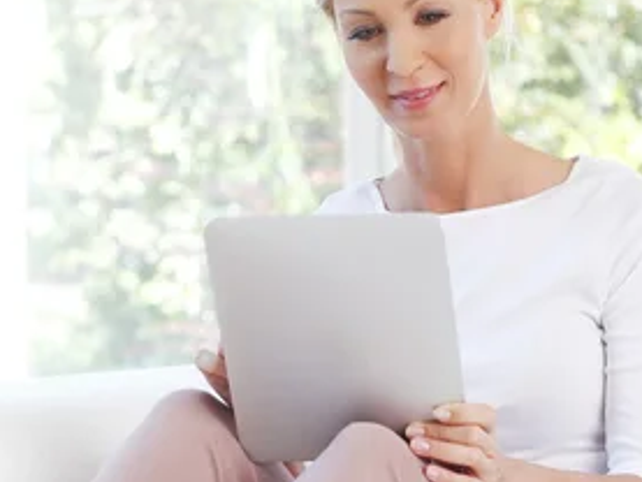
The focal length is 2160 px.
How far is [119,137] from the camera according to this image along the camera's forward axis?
15.6 feet

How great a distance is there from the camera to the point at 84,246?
15.7ft

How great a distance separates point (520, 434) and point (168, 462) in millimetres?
400

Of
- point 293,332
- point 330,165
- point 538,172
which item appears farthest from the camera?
point 330,165

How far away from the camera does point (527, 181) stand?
7.75 feet

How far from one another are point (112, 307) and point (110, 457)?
2.51 meters

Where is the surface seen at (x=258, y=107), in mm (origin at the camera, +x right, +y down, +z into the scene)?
(-134, -284, 4615)

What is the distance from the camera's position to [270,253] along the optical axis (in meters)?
1.95

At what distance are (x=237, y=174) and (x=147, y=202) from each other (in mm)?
234

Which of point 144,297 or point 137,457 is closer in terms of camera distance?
point 137,457

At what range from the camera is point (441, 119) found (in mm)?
2347

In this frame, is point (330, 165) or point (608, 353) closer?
point (608, 353)

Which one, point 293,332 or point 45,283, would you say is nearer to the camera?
point 293,332

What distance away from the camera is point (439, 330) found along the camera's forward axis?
1947 millimetres

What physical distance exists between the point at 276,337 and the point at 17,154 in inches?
116

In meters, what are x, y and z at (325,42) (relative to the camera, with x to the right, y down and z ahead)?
(0.01, -0.42, 4.57)

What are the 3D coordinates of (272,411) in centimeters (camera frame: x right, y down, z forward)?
(-5, 16, 202)

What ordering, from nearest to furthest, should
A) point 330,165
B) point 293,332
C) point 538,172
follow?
point 293,332 < point 538,172 < point 330,165

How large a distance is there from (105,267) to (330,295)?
2876 mm

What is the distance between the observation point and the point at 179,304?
4.73 meters

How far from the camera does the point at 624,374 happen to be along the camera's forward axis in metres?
2.20

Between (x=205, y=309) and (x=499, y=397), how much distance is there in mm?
2517

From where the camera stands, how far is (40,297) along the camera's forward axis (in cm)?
482
